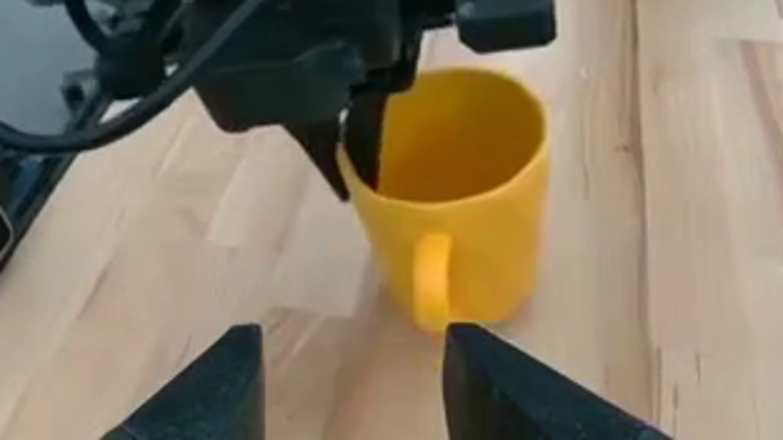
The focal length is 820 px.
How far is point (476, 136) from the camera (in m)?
0.380
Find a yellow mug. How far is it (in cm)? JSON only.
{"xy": [451, 208], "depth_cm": 31.8}
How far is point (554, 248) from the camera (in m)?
0.427
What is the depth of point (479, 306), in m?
0.376
